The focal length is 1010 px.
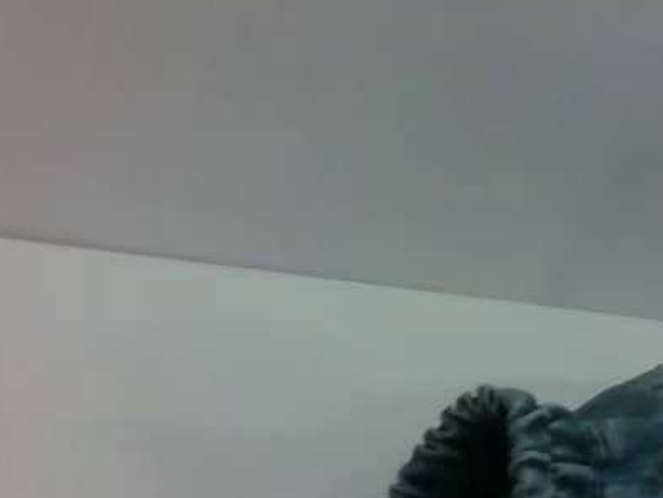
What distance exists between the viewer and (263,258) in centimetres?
41.4

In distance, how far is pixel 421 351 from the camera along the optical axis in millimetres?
409

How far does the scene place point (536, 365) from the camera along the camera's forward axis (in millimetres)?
436

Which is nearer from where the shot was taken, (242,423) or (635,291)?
(242,423)

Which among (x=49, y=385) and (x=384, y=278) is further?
(x=384, y=278)

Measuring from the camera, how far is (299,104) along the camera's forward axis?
37.7 centimetres

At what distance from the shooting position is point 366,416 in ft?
1.162

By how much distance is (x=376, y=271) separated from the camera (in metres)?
0.440

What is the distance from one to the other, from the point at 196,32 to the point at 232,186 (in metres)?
0.064

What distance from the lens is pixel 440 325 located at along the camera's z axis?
0.435 meters

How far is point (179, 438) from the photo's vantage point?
0.308 meters

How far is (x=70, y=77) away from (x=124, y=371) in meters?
0.099

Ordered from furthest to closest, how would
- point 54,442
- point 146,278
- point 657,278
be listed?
point 657,278, point 146,278, point 54,442

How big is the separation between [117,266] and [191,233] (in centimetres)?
3.2

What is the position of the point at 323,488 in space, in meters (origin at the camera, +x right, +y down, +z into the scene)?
(-0.003, 0.074, 0.312)

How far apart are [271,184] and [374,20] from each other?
0.242ft

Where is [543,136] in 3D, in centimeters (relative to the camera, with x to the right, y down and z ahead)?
(8.9, -4.7, 42.7)

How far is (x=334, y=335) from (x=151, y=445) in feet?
0.366

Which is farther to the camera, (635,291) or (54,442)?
(635,291)

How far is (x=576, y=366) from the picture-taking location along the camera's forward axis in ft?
1.477

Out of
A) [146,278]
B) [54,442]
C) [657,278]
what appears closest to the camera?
[54,442]

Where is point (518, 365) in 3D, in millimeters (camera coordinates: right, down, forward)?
(80, 49, 430)

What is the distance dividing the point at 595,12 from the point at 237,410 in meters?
0.208
